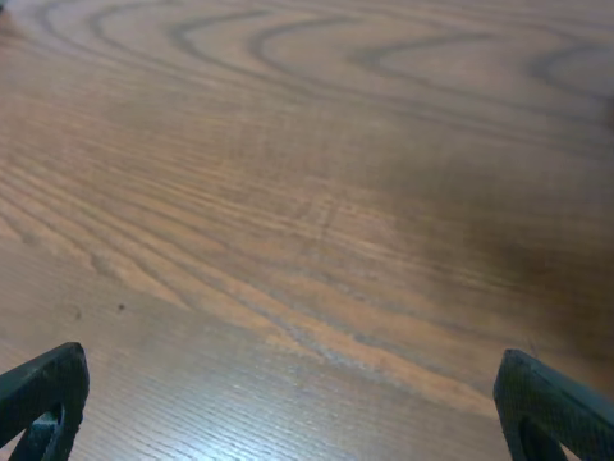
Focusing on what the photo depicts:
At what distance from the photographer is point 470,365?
0.845 feet

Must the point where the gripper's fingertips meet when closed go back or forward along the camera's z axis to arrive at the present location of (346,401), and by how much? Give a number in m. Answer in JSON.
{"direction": "forward", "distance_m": 0.169}

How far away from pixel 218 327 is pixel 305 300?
0.066 m

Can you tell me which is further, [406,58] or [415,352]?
[406,58]

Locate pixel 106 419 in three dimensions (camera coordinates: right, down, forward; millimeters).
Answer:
(-142, 134, 287)

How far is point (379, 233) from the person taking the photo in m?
0.297

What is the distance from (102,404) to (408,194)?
0.876 ft

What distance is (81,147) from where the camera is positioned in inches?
14.93

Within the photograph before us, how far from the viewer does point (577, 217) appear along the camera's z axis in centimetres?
27.5

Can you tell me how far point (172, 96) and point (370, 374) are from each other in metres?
0.294

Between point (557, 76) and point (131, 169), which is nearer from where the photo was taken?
point (557, 76)

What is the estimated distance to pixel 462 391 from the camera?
254 millimetres

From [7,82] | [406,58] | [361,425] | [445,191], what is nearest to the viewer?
[361,425]

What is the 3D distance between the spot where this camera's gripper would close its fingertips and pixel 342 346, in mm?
187

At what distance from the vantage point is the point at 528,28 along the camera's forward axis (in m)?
0.329

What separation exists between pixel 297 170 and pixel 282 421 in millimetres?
180

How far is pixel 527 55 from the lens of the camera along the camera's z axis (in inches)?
12.68

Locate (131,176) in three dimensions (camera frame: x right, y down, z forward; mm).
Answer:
(-154, -48, 357)

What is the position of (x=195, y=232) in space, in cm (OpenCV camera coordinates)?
(-8.9, 0.2, 32.5)

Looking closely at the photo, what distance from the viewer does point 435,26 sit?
1.142 ft

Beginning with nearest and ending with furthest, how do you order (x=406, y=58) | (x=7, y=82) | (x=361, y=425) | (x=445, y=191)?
1. (x=361, y=425)
2. (x=445, y=191)
3. (x=406, y=58)
4. (x=7, y=82)

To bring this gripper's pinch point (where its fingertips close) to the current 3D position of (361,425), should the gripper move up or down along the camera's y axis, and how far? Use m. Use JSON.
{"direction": "down", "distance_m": 0.086}

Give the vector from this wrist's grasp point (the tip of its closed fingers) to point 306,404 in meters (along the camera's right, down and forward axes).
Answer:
(0.003, 0.077, 0.172)

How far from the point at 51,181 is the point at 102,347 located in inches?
6.71

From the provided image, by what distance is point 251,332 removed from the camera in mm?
290

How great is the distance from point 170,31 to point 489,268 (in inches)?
14.39

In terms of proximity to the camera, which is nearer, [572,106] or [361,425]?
[361,425]
